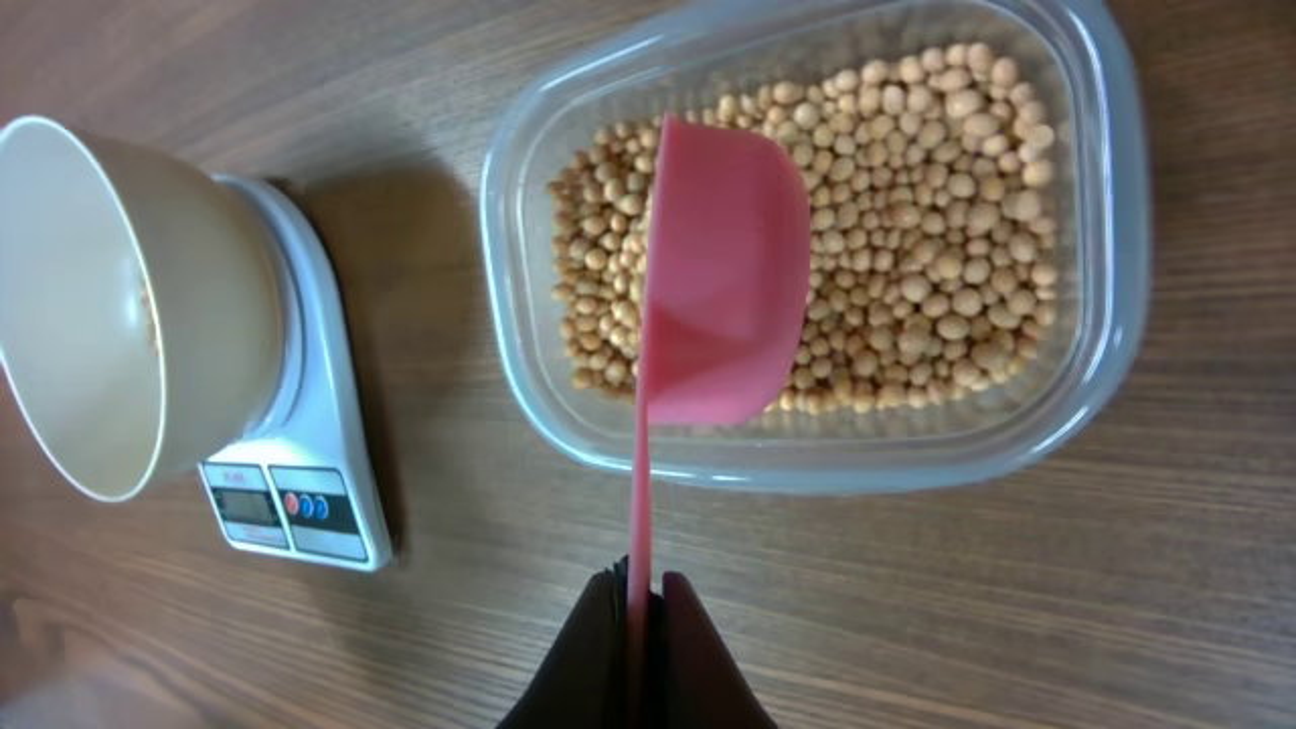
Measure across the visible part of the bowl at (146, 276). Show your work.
True size ≈ 15.6 cm
Edges: (141, 148), (141, 487)
Size in pixels = 487 − 148 = 339 px
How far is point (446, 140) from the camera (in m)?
0.29
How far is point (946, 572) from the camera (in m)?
0.22
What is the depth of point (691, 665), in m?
0.07
